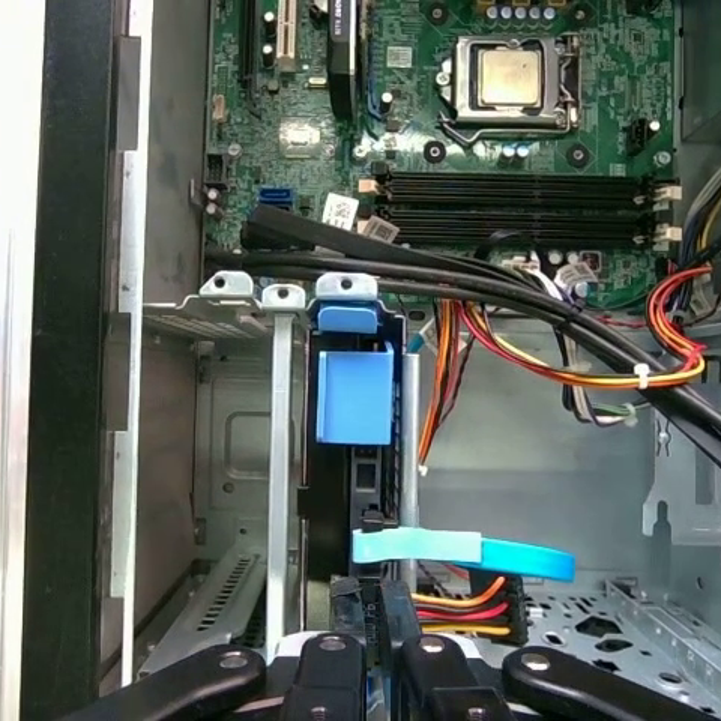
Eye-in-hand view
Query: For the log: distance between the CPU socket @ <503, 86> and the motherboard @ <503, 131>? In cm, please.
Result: 2.3 cm.
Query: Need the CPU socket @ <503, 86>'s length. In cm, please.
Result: 7.3 cm.
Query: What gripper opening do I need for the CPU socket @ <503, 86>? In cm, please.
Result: 5.0 cm.
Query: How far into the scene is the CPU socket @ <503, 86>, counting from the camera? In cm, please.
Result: 30.5 cm.
